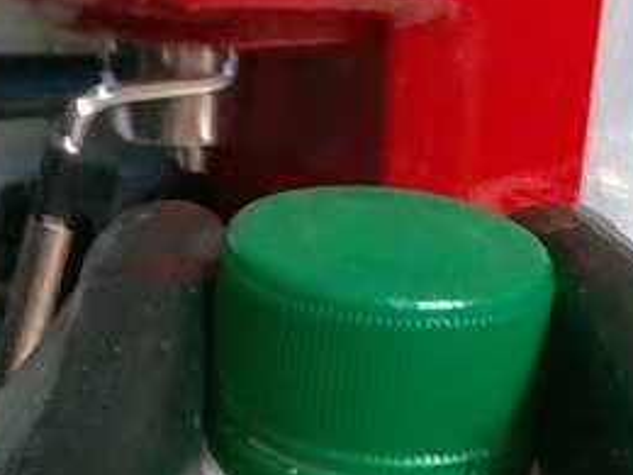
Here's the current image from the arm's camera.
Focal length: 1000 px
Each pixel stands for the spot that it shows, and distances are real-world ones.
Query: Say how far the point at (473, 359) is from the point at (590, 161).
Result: 259 mm
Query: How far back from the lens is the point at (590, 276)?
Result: 80 mm
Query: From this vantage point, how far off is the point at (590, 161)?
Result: 319 mm
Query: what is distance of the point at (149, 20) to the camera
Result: 271 mm
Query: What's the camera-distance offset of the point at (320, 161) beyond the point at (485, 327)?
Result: 249 mm
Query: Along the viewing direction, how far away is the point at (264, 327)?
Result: 75 mm
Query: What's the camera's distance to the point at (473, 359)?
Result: 74 mm
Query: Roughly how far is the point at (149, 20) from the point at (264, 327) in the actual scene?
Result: 212 mm
